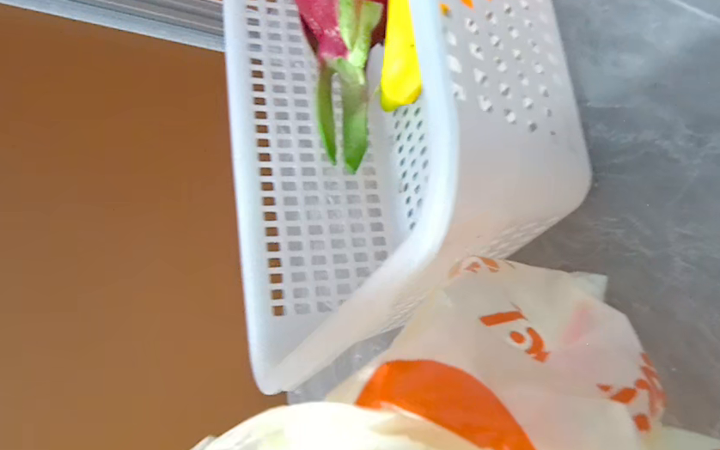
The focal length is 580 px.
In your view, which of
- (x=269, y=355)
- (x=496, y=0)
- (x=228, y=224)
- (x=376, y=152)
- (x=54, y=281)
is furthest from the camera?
(x=228, y=224)

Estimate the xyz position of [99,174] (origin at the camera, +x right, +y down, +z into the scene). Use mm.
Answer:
(-271, -46, 758)

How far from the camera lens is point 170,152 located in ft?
2.593

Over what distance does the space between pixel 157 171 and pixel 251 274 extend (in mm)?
413

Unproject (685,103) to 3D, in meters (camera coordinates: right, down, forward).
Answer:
(0.128, -0.047, 0.210)

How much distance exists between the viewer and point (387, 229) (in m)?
0.428

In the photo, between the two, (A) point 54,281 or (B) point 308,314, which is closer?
(B) point 308,314

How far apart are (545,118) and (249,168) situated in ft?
0.810

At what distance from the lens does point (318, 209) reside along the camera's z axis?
428 millimetres

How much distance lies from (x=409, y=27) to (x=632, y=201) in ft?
0.606

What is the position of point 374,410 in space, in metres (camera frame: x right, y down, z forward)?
(0.003, 0.035, 0.119)

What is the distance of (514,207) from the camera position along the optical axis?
0.721ft

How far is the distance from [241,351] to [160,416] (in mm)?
104

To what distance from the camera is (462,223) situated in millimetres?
195

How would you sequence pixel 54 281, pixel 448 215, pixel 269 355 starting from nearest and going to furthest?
pixel 448 215, pixel 269 355, pixel 54 281

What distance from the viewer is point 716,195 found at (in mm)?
193

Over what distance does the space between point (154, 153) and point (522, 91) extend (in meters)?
0.628

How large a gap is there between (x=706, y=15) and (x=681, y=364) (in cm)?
12.8

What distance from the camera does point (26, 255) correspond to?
2.340 feet

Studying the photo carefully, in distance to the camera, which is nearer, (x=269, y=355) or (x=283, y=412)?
(x=283, y=412)

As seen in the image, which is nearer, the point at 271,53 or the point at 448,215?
the point at 448,215

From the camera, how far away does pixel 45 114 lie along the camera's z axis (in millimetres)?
758

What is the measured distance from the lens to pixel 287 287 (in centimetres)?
40.4
